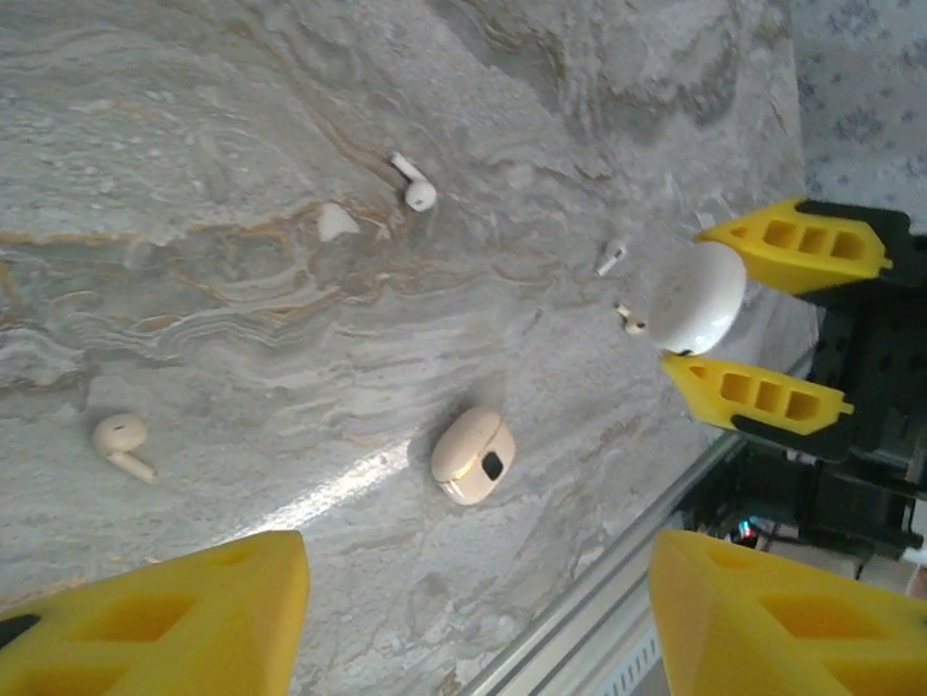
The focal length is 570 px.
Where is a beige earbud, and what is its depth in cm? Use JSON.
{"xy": [120, 434], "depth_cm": 22.7}
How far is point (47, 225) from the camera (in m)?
0.209
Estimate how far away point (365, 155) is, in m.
0.292
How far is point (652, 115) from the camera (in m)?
0.452
